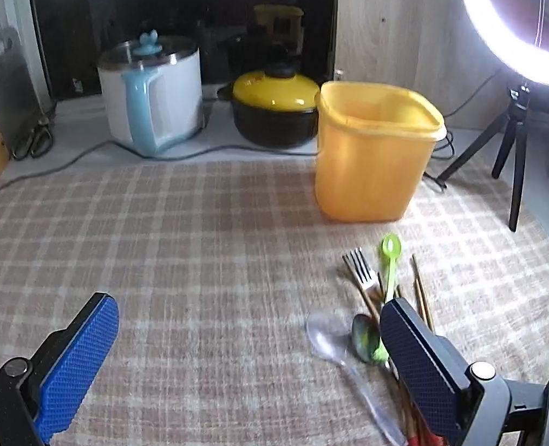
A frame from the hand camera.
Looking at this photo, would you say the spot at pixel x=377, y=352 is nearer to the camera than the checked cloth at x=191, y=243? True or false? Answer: True
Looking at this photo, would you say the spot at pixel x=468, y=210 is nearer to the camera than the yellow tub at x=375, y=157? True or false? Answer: False
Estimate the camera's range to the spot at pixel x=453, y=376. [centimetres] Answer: 7.1 cm
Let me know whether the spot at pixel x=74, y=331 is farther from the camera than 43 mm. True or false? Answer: True
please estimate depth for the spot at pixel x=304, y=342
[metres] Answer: 0.293 m
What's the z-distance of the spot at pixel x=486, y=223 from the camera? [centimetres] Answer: 42.8 cm
